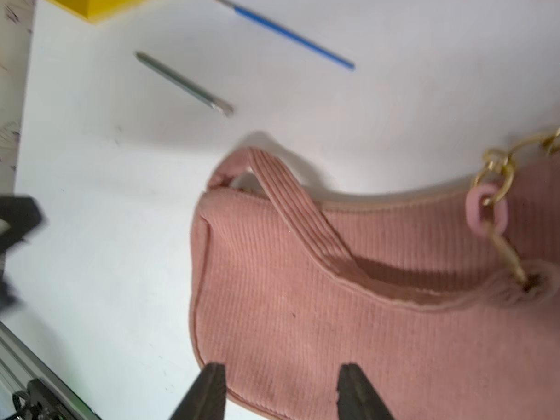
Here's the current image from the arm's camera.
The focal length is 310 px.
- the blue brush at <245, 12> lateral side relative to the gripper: left
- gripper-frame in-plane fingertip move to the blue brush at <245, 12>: left by 1.1 inches, up by 4.2 inches
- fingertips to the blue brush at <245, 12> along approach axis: 9.4 inches
